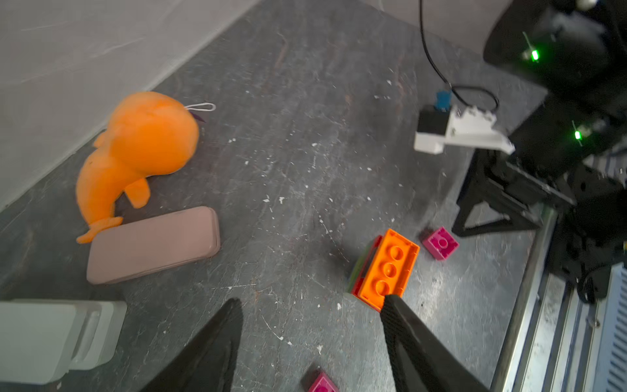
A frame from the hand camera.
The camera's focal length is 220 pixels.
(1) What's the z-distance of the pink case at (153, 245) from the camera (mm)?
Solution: 295 mm
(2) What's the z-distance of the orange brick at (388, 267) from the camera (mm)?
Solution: 197 mm
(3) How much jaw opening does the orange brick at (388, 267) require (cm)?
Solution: 3.4 cm
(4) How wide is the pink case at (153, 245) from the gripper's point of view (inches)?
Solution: 2.8 in
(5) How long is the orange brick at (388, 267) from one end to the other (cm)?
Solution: 6.5 cm
